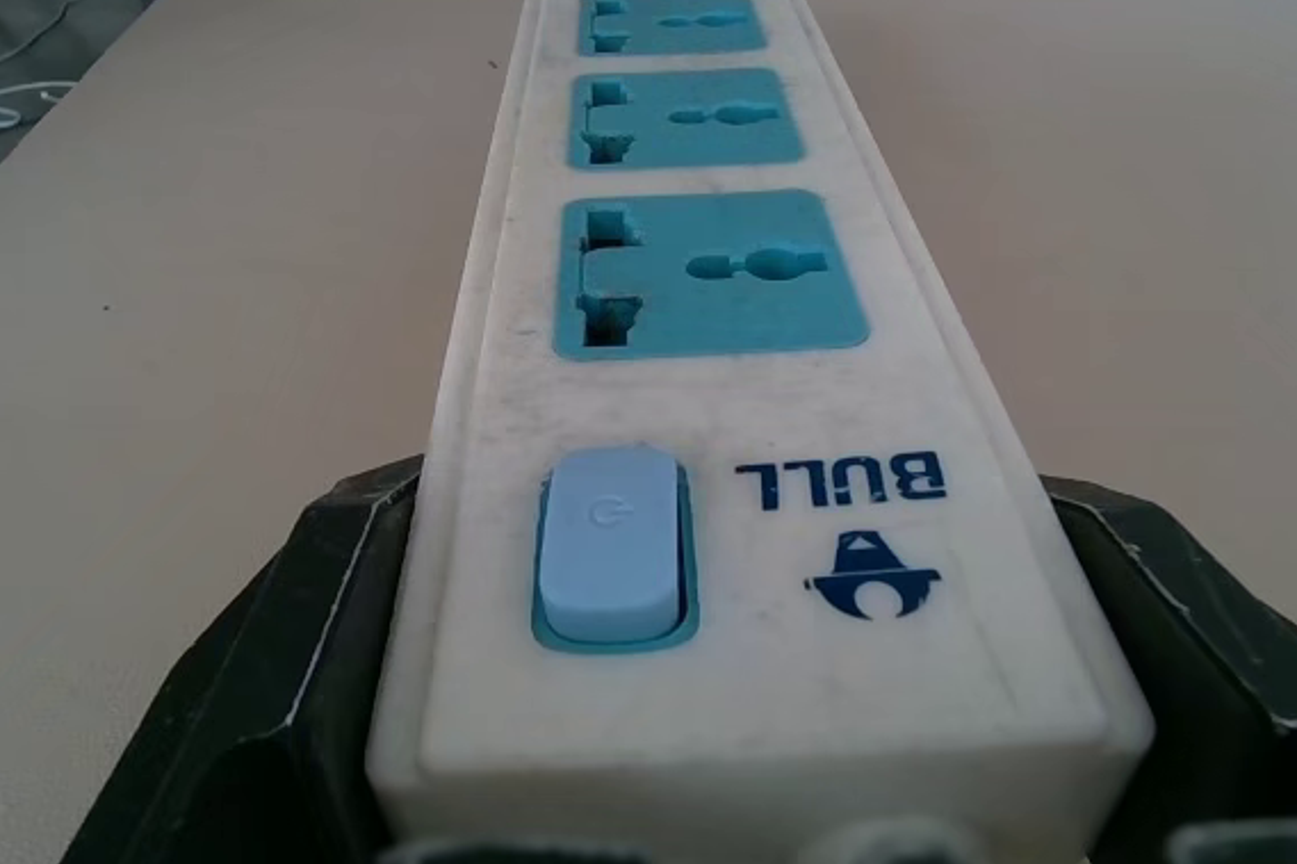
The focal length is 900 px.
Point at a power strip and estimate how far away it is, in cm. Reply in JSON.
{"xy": [707, 336], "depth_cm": 9.3}
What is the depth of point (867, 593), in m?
0.070
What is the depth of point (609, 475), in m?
0.074
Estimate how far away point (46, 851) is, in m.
0.100
